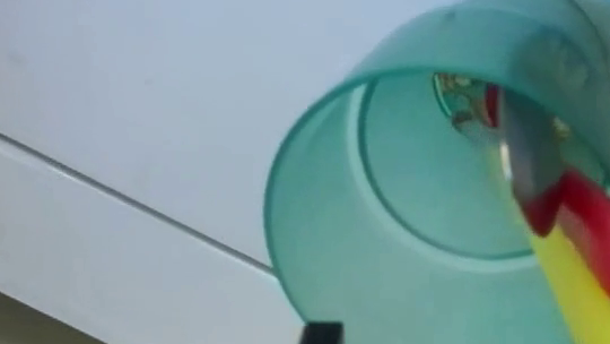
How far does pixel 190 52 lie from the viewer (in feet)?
1.16

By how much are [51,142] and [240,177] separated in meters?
0.09

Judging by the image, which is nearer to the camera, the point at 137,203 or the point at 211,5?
the point at 211,5

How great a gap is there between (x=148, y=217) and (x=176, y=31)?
9.2 centimetres

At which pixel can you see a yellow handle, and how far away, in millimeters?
(594, 330), 165 millimeters

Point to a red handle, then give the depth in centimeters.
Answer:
(608, 234), 16.6 centimeters

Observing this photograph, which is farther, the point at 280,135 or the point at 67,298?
the point at 67,298

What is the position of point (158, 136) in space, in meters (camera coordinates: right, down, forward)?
(-0.063, -0.015, 0.375)

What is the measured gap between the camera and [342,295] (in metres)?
0.22

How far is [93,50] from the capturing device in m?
0.37

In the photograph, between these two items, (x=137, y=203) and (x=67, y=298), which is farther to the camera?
(x=67, y=298)

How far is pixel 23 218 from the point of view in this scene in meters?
0.42

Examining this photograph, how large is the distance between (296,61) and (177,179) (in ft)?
0.27

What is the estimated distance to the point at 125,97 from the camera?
374 millimetres

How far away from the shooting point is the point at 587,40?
0.27m

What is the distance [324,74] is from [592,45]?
0.359 feet

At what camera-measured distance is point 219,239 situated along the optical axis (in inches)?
15.18

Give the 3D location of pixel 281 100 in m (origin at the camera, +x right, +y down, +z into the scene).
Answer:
(-0.009, -0.029, 0.346)

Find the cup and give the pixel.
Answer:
(398, 320)

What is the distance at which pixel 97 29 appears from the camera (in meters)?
0.36
